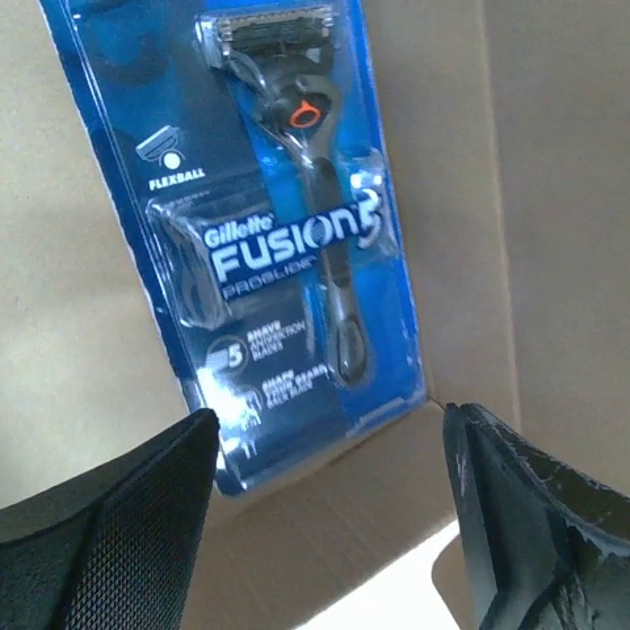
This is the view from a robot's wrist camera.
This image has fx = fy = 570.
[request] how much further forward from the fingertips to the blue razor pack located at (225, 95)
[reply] about 10.0 cm
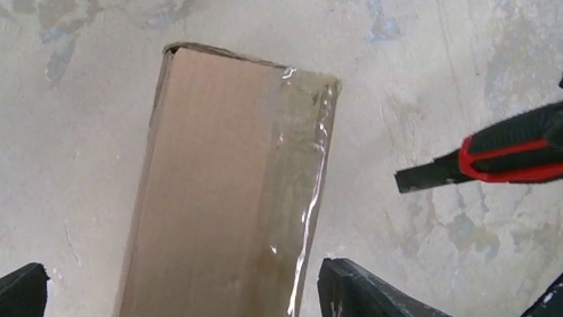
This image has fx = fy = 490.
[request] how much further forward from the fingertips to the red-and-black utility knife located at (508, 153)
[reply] about 6.4 cm
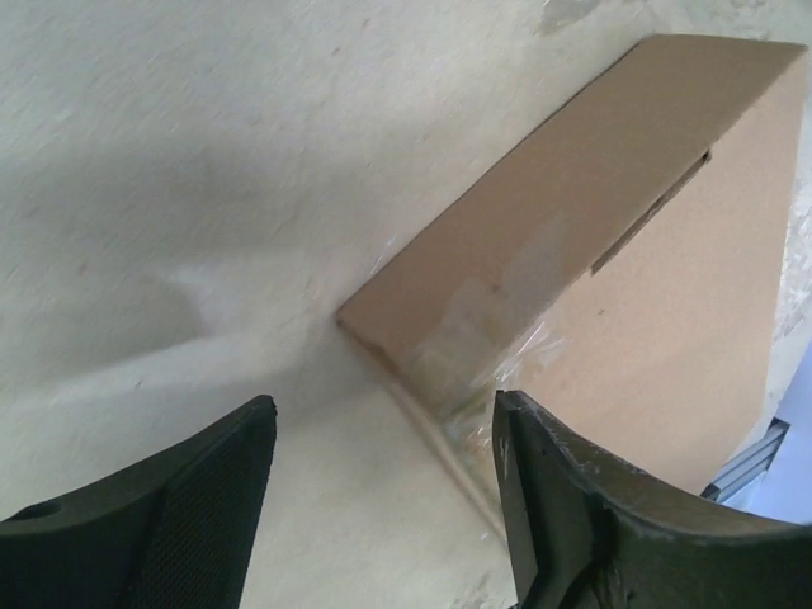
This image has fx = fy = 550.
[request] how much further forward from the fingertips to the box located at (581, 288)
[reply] about 3.2 cm
